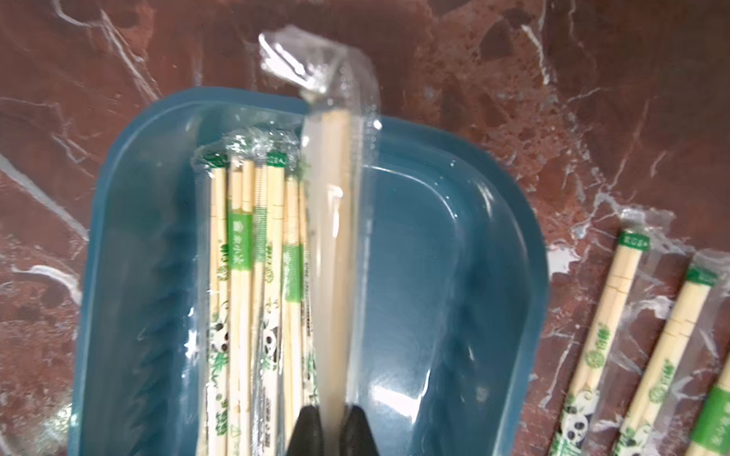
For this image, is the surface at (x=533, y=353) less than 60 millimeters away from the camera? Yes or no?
no

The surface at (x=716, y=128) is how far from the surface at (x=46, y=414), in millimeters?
roughly 391 millimeters

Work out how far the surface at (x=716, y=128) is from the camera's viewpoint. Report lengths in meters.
roughly 0.180 meters

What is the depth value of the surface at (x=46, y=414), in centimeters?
roughly 23.4 centimeters

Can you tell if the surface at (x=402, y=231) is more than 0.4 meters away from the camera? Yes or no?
no

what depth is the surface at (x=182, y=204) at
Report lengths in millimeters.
roughly 186 millimeters

